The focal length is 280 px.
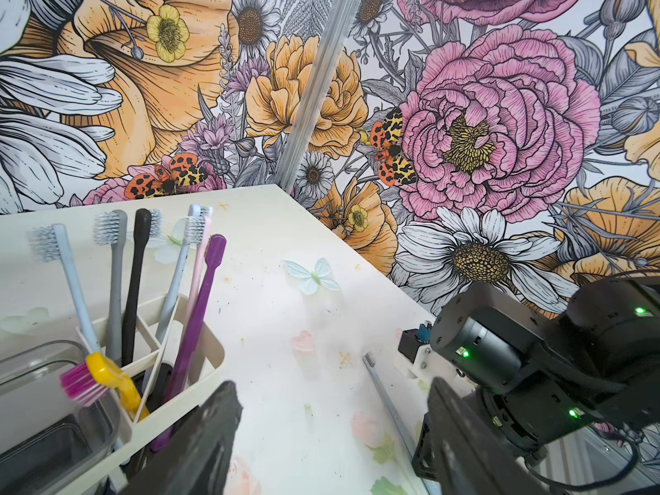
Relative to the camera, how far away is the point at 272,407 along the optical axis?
1.055 ft

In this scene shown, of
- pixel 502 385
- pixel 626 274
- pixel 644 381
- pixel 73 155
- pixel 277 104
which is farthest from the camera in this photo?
pixel 277 104

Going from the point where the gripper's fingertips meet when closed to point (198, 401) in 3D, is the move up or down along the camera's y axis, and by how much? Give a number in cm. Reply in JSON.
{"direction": "down", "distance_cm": 6.2}

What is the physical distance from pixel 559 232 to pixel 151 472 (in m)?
0.634

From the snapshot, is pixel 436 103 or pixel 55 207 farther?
pixel 436 103

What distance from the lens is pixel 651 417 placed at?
174 mm

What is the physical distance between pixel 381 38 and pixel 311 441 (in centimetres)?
68.4

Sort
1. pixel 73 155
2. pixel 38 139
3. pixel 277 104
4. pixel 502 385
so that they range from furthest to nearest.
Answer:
pixel 277 104 > pixel 73 155 > pixel 38 139 > pixel 502 385

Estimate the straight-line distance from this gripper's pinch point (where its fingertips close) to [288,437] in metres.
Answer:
0.257

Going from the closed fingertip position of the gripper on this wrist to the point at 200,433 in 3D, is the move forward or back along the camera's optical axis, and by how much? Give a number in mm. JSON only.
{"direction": "back", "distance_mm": 24}

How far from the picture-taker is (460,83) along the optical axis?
0.521 meters

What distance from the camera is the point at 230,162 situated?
0.626 m

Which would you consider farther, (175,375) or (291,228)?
(291,228)

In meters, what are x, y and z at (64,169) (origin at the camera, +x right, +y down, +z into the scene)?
(-0.373, -0.104, 0.396)

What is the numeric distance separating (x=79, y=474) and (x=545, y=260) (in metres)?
0.660

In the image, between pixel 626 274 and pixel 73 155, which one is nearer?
pixel 73 155

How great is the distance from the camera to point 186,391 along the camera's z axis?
19.7 centimetres

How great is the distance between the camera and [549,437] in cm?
22.2

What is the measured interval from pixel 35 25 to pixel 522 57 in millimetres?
673

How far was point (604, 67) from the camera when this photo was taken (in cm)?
41.2

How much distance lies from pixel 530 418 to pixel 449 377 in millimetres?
104

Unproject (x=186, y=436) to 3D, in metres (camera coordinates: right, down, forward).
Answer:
(-0.036, 0.044, 0.072)

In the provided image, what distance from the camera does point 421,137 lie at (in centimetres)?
58.4

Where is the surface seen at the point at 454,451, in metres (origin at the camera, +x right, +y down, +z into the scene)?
(0.035, 0.053, 0.078)

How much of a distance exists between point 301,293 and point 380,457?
0.243 m

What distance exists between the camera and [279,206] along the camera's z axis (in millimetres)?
671

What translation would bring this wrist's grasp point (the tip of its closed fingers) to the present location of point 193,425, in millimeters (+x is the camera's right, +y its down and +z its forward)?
(-38, -4, -21)
